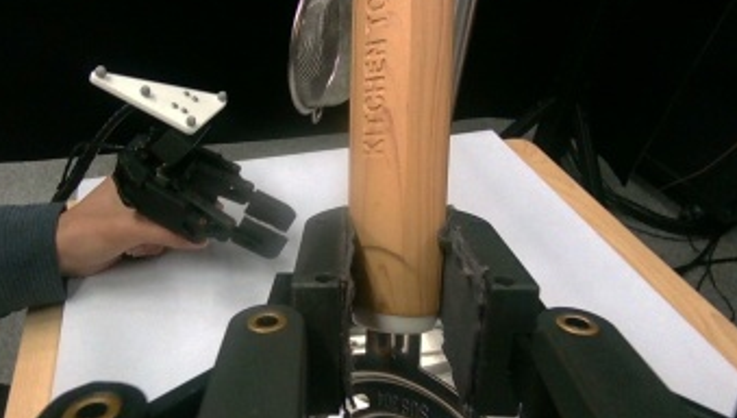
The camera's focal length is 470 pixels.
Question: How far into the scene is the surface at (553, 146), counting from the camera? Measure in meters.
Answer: 1.583 meters.

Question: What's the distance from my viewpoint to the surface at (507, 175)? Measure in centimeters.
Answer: 55.5 centimeters.

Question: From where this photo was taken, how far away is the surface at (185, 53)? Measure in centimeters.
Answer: 117.7 centimeters.

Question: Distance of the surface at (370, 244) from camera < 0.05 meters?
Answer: Nope.

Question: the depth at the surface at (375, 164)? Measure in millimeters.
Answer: 97 millimeters.

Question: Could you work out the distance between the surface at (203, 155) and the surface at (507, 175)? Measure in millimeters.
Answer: 342 millimeters.

